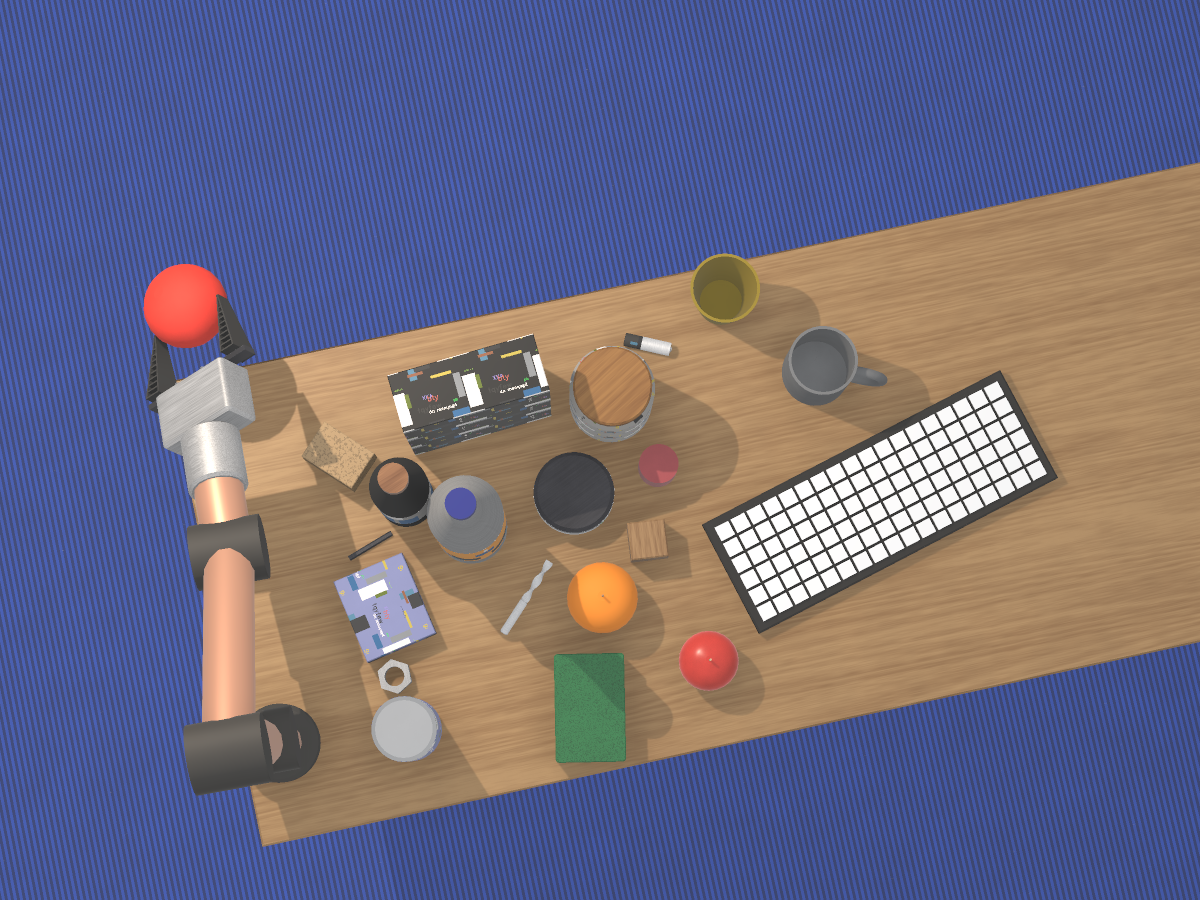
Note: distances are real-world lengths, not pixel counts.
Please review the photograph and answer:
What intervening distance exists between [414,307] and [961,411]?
1.16 meters

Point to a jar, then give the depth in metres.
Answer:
(611, 393), 2.822 metres

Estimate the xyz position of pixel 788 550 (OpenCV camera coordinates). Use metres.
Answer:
(0.199, 0.106, 2.925)

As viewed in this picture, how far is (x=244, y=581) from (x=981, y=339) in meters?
0.87

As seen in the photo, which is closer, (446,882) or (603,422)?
(603,422)

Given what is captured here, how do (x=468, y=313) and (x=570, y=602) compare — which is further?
(x=468, y=313)

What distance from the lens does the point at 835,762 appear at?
3834 mm

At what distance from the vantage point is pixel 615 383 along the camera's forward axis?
2823mm

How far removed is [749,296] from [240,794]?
1.28 m

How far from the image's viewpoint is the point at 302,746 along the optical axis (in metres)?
2.88

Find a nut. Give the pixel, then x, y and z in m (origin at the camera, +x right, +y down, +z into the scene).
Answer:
(383, 676), at (-0.227, 0.237, 2.906)

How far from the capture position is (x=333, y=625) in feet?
9.61

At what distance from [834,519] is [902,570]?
9.2 cm

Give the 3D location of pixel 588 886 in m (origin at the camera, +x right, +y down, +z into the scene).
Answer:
(-0.016, 0.600, 3.813)

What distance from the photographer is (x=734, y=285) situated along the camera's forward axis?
296.7cm

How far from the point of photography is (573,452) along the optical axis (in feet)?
9.58

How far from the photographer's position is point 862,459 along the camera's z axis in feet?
9.63

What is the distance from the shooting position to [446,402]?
2.74 m
